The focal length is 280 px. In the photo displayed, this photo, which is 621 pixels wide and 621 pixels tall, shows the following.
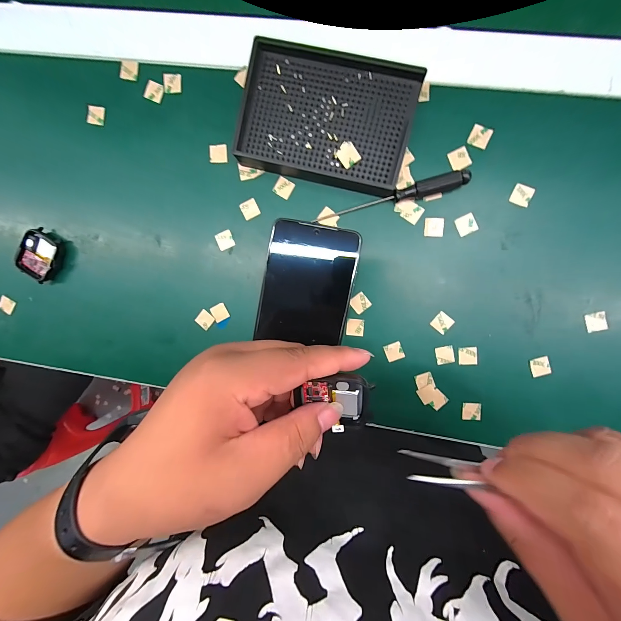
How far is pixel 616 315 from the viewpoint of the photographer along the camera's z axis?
23.4 cm

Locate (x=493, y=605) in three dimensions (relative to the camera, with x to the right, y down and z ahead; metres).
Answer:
(0.101, 0.164, 0.157)

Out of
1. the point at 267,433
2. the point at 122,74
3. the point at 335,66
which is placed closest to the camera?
the point at 267,433

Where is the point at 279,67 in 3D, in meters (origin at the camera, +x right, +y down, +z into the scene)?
(-0.026, -0.197, 0.230)

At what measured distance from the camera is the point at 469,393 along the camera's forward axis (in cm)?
25.6

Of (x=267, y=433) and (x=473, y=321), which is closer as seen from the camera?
(x=267, y=433)

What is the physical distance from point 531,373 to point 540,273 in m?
0.086

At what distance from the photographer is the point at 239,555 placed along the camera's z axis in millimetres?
165

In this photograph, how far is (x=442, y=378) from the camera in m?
0.256

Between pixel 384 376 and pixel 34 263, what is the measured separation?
35.5 centimetres

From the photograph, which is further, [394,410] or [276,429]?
[394,410]

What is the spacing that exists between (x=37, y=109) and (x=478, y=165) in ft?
1.325

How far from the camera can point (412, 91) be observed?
0.731 ft

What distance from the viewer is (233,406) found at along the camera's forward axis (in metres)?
0.133

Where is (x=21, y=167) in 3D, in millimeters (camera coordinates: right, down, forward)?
(-286, -141, 280)

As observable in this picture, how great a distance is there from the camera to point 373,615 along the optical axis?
0.144 meters

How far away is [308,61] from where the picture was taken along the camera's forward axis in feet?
0.748

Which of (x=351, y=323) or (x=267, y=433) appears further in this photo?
(x=351, y=323)

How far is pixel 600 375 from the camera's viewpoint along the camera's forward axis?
0.245 metres

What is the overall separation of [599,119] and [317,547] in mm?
384

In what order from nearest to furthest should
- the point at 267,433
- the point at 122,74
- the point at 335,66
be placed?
the point at 267,433, the point at 335,66, the point at 122,74

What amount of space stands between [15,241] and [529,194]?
473mm

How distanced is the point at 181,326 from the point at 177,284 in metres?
0.041
